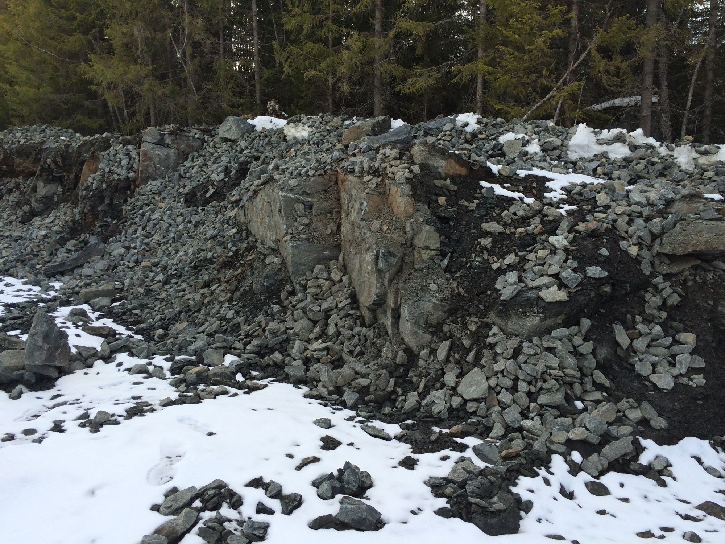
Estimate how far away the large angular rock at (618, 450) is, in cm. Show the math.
Endpoints: (600, 455), (633, 438)
True size ≈ 41.8 cm
Apparent size = √((633 - 600)² + (455 - 438)²) = 37 px
Focal length ≈ 420 px
Distance = focal length · true size / apparent size = 420 · 41.8 / 37 = 474.5 cm
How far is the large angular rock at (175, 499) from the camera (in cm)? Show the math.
Endpoints: (158, 511), (197, 490)
True size ≈ 39.9 cm
Apparent size = √((197 - 158)² + (511 - 490)²) = 44 px
Distance = focal length · true size / apparent size = 420 · 39.9 / 44 = 380.9 cm
